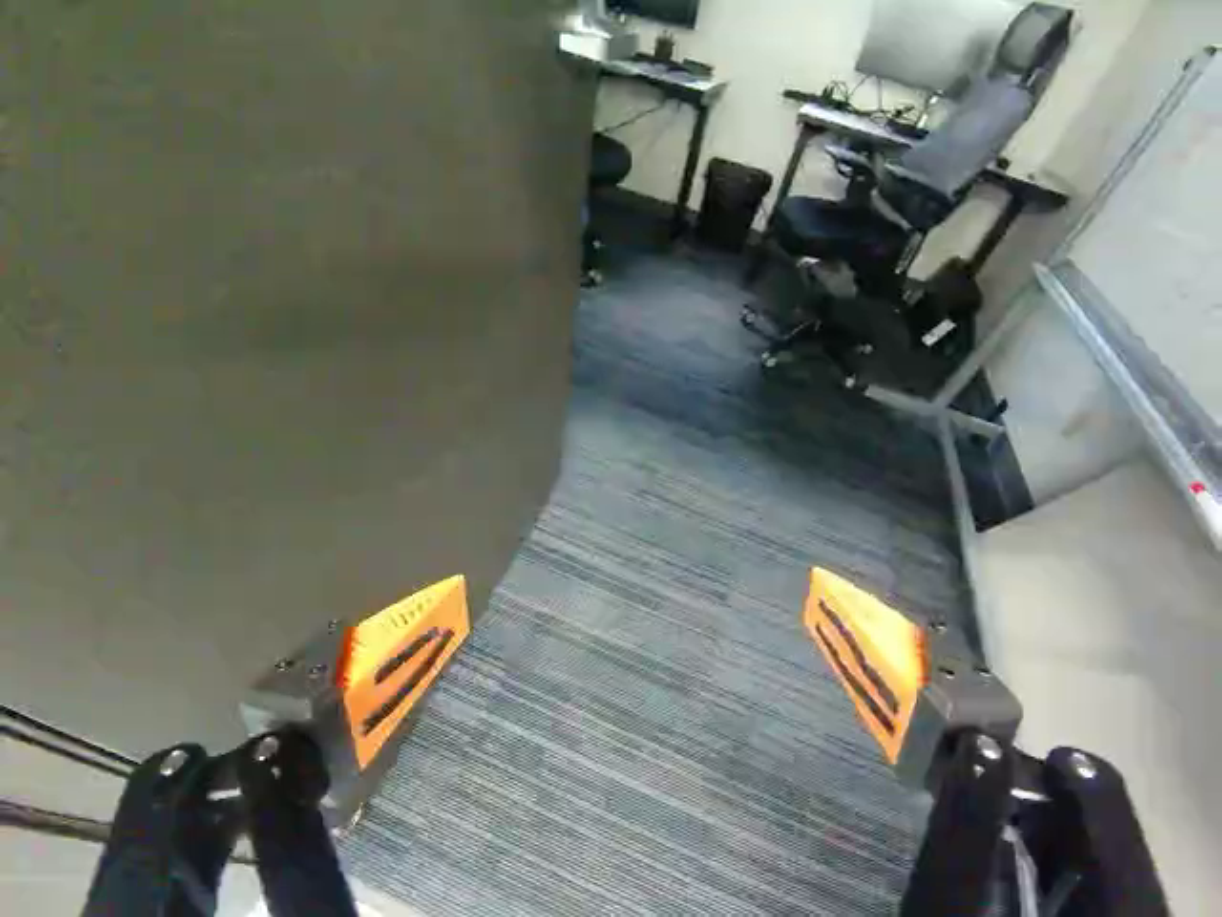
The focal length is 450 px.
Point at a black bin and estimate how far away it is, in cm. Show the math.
Position in the image: (736, 190)
Endpoints: (704, 199), (757, 212)
Apparent size = sqrt((757 - 704)^2 + (212 - 199)^2) = 55 px
Real size ≈ 31.9 cm
Depth = focal length * real size / apparent size = 450 * 31.9 / 55 = 261.0 cm
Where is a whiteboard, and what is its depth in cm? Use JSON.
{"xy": [1135, 266], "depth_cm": 104.6}
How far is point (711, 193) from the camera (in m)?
2.567
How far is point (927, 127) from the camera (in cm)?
216.0
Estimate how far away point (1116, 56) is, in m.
1.882
